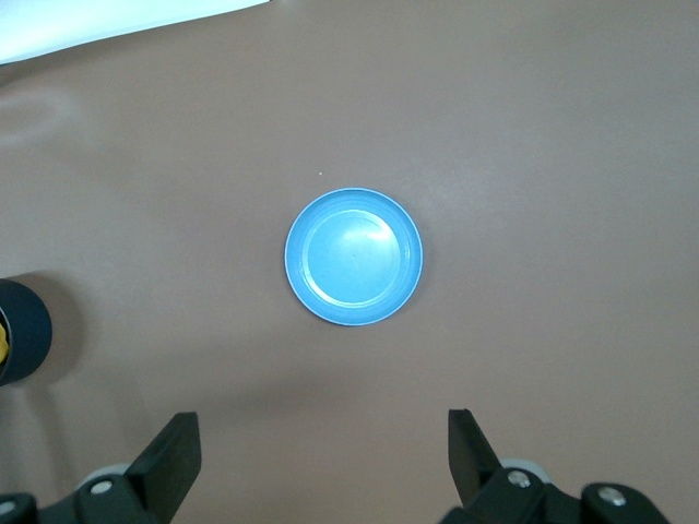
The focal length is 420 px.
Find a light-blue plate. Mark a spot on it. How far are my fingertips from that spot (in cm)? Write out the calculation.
Where the fingertips would meet: pixel (324, 417), depth: about 16.4 cm
Light-blue plate: pixel (353, 253), depth: about 62.1 cm
Ahead = object depth - fingertip depth = 62.1 - 16.4 = 45.7 cm
Right of the fingertips: about 1.2 cm
Down from the fingertips: about -7.4 cm
Distance = sqrt(ahead^2 + right^2 + down^2) = sqrt(45.7^2 + 1.2^2 + (-7.4)^2) = 46.3 cm
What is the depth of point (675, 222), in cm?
60.8
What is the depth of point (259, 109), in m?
0.623
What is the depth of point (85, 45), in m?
0.630
